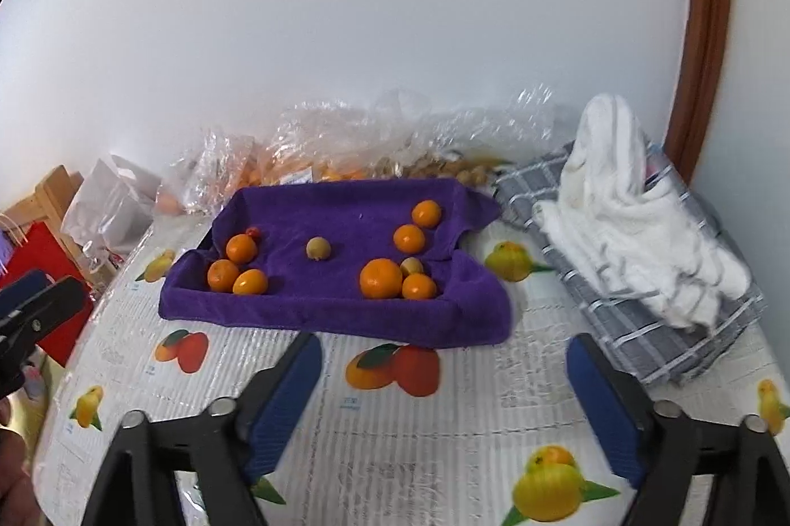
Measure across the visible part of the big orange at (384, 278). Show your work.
Actual size ≈ 4.2 cm
Opposite edges: (359, 278), (402, 278)
Apparent size = 402 − 359 = 43 px
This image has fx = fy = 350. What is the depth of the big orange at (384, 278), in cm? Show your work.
Depth = focal length × actual size ÷ apparent size = 350 × 4.2 ÷ 43 = 34.2 cm
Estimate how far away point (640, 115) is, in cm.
51.1
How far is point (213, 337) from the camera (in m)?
0.306
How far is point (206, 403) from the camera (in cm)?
24.8
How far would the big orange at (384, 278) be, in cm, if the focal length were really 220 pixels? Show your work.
Depth = focal length × actual size ÷ apparent size = 220 × 4.2 ÷ 43 = 21.5 cm
